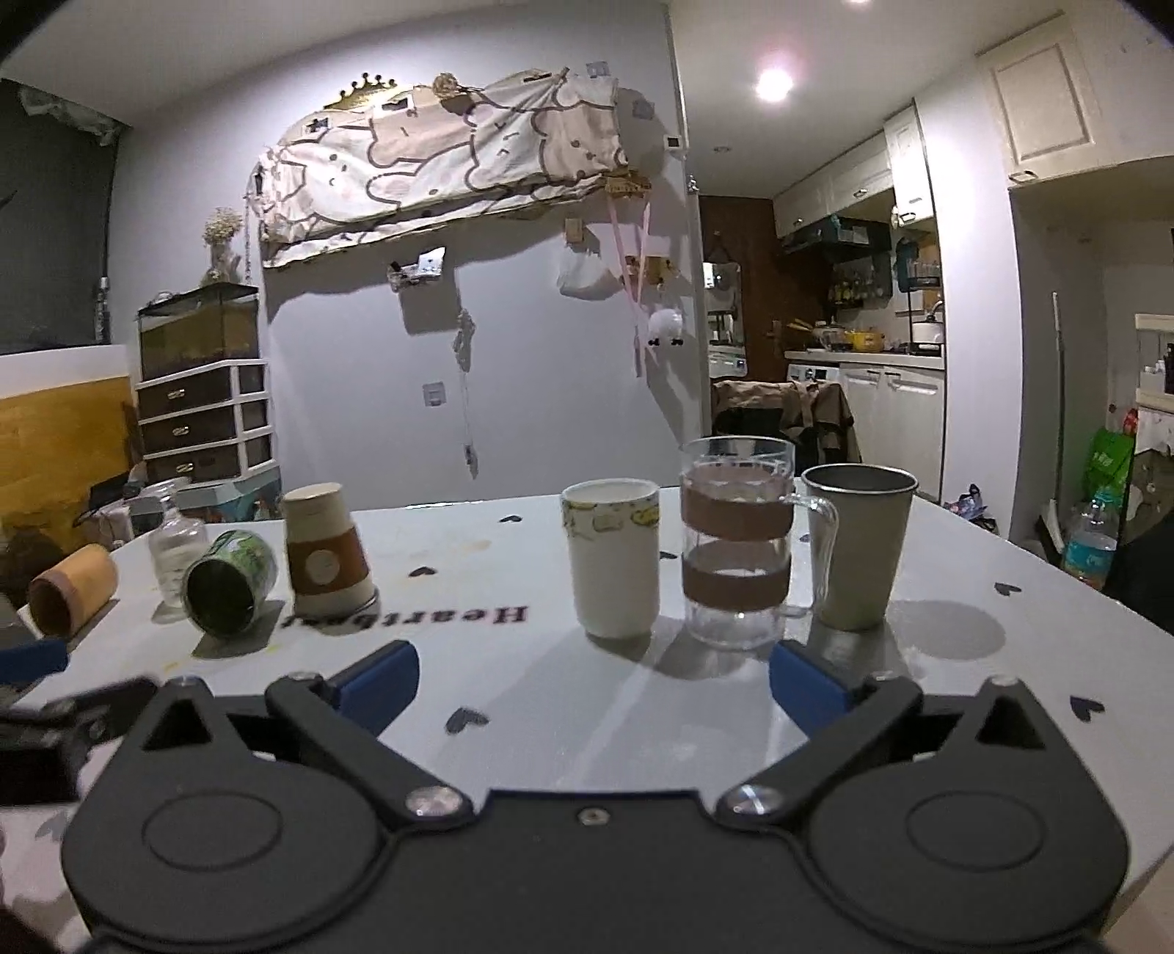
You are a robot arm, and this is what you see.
Question: The white cup located at (611, 558): how wide in cm?
Answer: 5.7 centimeters

Question: Measure the white cup located at (611, 558) for me, longest side. Answer in cm.
Answer: 11.0 centimeters

Question: Estimate the distance between the camera and the white cup located at (611, 558). Answer in cm.
Answer: 34.0 centimeters

Question: Depth to the metal cup located at (858, 547), please. Answer in cm.
Answer: 31.3 centimeters

